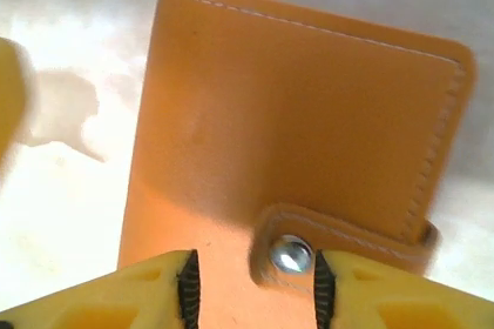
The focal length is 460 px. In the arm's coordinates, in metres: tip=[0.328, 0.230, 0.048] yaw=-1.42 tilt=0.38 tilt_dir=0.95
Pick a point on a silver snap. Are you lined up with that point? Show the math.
Silver snap: at (291, 255)
Going straight down, the gripper lands at: (268, 252)
Error right in the picture ≈ 0.006 m
Error up in the picture ≈ 0.000 m
Picture right, in the arm's axes = (cos(yaw), sin(yaw)) = (cos(-1.42), sin(-1.42)) = (0.150, -0.989)
Picture up, in the arm's axes = (-sin(yaw), cos(yaw)) = (0.989, 0.150)
Move = error right * picture right + error up * picture up = 0.006 * (0.150, -0.989) + 0.000 * (0.989, 0.150) = (0.001, -0.006) m
Target = tip + move = (0.328, 0.230) + (0.001, -0.006) = (0.329, 0.224) m
Distance to move = sqrt(0.001^2 + (-0.006)^2) = 0.006 m
Lined up (within 0.02 m)? 0.006 < 0.02, so yes
